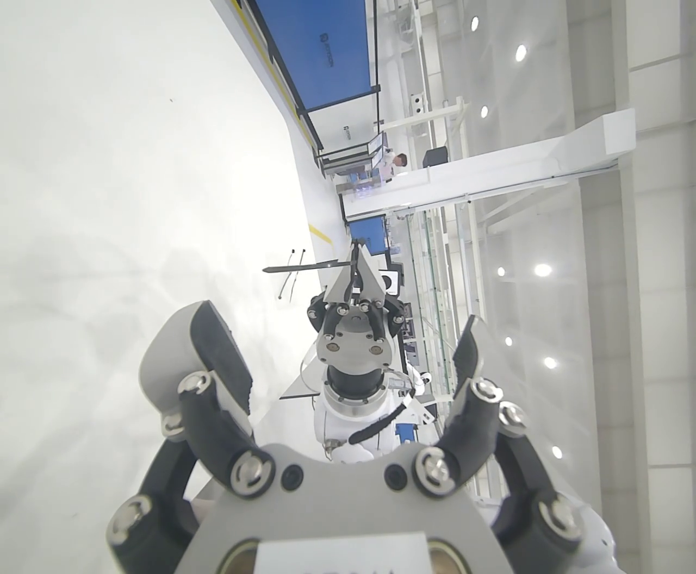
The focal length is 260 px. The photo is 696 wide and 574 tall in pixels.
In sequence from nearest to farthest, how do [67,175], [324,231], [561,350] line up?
[67,175] < [324,231] < [561,350]

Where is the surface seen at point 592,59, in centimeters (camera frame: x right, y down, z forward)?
(270.7, -269.7, 253.3)

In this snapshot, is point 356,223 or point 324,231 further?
point 356,223

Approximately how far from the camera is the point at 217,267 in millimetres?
270

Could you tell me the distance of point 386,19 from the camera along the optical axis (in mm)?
4602

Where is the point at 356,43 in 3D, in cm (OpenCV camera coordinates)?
(8.9, -212.8, 197.1)

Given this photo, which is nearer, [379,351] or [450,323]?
[379,351]

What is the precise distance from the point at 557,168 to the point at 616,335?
2.17 m

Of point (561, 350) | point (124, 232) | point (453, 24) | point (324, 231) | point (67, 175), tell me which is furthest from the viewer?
point (453, 24)

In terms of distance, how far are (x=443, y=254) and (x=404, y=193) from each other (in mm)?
1657

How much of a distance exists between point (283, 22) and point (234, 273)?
8.051 ft

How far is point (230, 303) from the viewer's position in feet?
0.93

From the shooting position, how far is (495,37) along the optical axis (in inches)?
144.10

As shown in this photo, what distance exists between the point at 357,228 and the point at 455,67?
3.50 m

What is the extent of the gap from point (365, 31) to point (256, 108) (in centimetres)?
230.9

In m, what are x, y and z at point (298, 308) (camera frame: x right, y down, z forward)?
(-0.095, 0.010, 0.488)

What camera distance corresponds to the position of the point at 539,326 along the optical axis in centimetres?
380.1

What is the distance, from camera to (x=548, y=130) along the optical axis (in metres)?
3.09

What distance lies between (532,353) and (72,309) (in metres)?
5.07

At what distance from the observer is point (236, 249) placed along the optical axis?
0.31 metres

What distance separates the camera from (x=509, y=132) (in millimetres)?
3661

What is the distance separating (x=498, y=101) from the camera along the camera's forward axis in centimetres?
379.7
